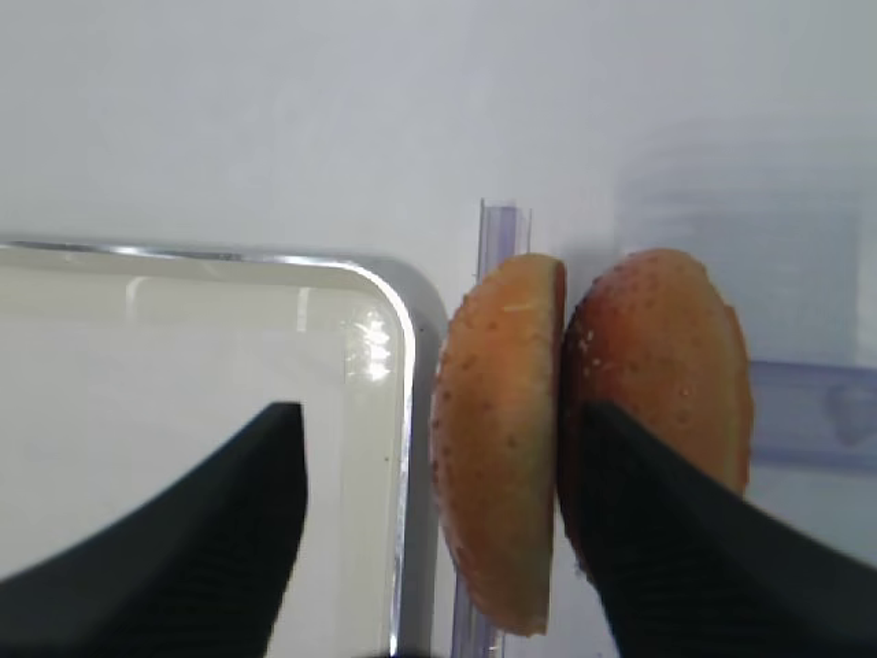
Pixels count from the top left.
1. Can you tell how far the bun seen at (495, 396) is from the camera?
[1] 21.0cm [2] 13.4cm
[2] 13.4cm
2. What is the longest measurement of the bun seen at (495, 396)?
[1] 7.8cm [2] 11.2cm
[1] 7.8cm
